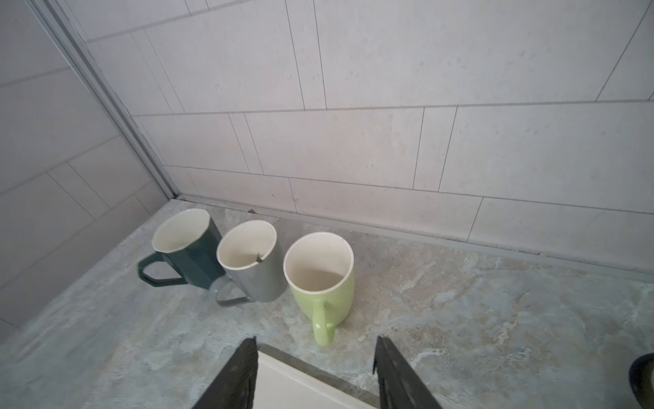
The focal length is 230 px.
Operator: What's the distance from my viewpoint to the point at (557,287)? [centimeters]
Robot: around 30.2 centimeters
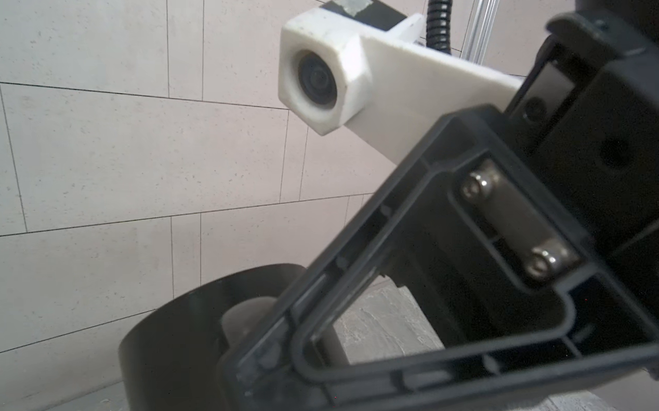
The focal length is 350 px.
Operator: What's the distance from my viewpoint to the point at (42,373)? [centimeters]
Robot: around 39.8 centimeters
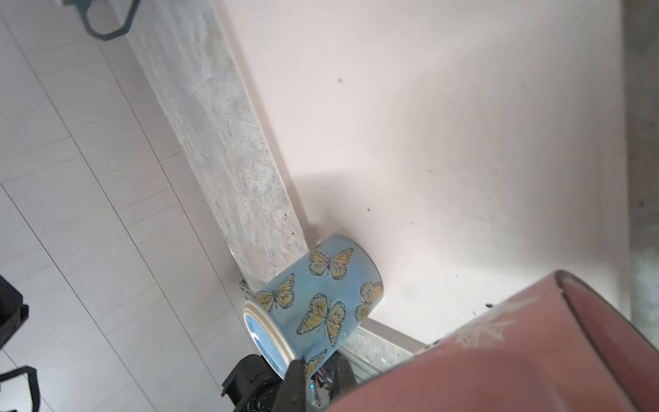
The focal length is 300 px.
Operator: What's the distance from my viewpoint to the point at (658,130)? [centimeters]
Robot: around 11.6 centimeters
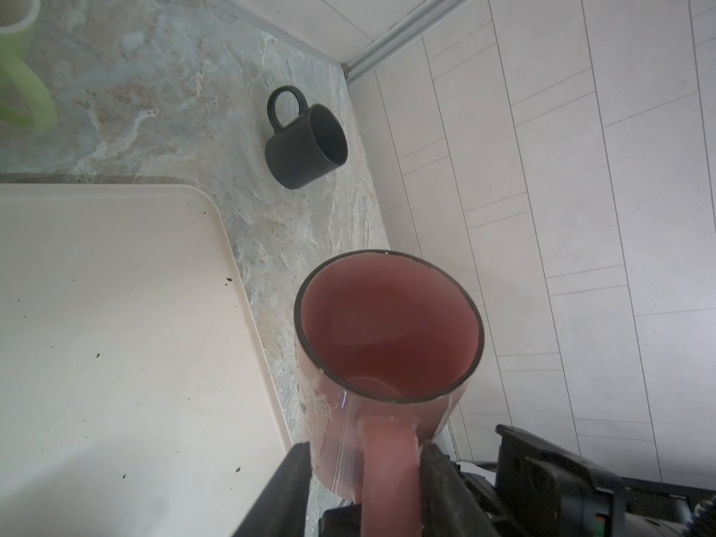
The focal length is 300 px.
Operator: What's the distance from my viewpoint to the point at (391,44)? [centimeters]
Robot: around 68.6 centimeters
